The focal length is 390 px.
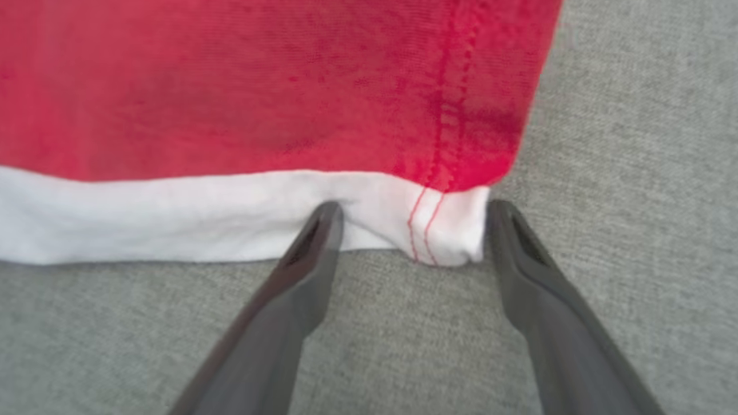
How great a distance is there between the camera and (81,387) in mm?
107

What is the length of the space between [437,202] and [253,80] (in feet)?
0.160

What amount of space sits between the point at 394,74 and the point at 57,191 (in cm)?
8.8

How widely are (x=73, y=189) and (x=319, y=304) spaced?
6.9 cm

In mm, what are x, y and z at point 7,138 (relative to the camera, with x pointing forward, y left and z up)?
(103, 91, 18)

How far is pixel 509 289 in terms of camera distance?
0.268 ft

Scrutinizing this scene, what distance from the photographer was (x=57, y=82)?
96 mm

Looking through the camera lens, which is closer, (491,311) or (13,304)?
(491,311)

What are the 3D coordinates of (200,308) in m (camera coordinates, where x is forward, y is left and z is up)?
(0.104, 0.042, -0.025)

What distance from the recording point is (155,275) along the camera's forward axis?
108 millimetres

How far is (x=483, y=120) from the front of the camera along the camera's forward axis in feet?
0.260

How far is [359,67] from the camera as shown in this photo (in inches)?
3.11

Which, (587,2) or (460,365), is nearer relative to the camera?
(460,365)

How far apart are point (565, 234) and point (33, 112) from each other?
135 mm

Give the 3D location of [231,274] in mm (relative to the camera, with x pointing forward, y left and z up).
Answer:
(105, 35, -17)

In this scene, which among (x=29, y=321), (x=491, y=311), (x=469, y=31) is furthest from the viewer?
(x=29, y=321)

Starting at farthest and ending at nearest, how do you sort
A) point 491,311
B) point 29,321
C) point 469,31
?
point 29,321, point 491,311, point 469,31

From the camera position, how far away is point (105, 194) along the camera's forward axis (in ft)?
0.331

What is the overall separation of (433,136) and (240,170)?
4.8 cm

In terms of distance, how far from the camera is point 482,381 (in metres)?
0.089

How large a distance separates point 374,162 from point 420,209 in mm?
16

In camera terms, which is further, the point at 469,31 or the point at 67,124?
the point at 67,124

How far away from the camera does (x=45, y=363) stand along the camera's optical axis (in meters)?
0.110
